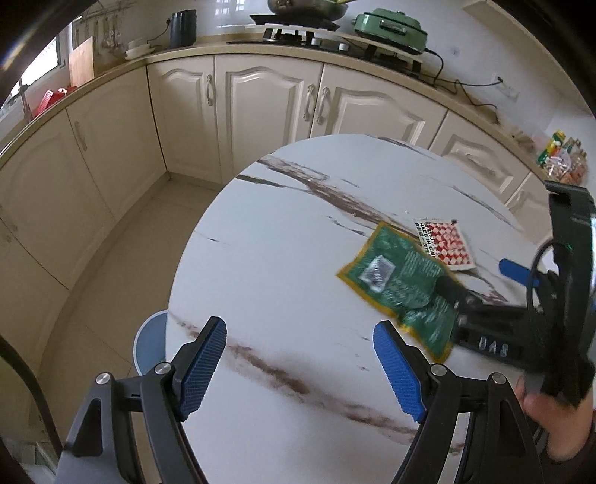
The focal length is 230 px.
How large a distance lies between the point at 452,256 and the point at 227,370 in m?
0.25

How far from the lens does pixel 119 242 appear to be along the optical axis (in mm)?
931

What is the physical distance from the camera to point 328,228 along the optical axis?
0.23 metres

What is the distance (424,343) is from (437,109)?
705mm

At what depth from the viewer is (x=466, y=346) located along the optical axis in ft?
0.56

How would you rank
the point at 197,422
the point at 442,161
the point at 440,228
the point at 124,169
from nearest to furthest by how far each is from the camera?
the point at 197,422, the point at 440,228, the point at 442,161, the point at 124,169

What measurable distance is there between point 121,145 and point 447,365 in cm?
122.3

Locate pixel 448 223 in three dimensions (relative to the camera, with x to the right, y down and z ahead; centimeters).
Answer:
(19.2, -5.0, 26.5)

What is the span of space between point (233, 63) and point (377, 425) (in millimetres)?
951

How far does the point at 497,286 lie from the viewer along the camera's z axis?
0.734 ft

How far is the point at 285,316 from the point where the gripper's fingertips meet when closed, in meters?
0.05

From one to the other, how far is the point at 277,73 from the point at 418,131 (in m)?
0.49

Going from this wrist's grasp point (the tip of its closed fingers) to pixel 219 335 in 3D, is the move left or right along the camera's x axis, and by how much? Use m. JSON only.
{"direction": "left", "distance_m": 0.040}

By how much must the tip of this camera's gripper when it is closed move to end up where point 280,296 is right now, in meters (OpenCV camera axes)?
(-0.015, -0.007, 0.052)

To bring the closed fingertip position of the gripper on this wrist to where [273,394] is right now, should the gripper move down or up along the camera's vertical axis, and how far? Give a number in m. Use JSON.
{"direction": "down", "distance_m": 0.056}

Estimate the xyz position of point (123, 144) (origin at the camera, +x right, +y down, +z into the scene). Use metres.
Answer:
(-0.778, -0.515, 0.728)

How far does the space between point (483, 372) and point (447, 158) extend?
72.8cm

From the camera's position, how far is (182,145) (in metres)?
0.94

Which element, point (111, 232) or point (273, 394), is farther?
point (111, 232)

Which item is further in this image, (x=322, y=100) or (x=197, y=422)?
(x=322, y=100)

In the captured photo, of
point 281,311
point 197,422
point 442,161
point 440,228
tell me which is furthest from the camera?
point 442,161

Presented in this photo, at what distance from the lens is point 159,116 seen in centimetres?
80.9

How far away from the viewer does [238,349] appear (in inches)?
6.19

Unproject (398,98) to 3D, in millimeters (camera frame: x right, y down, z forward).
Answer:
(293, -489, 548)

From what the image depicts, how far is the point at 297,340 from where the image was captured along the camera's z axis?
167 millimetres

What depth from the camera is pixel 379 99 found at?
0.57m
